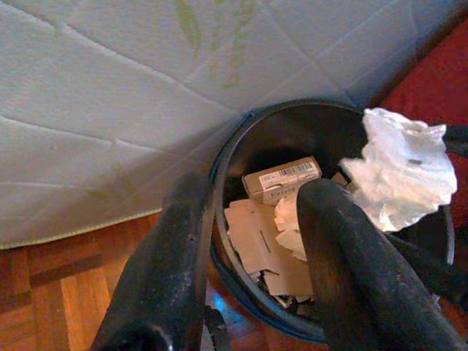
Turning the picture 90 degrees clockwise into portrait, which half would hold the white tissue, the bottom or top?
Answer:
Bottom.
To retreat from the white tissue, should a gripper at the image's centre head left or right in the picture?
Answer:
Left.
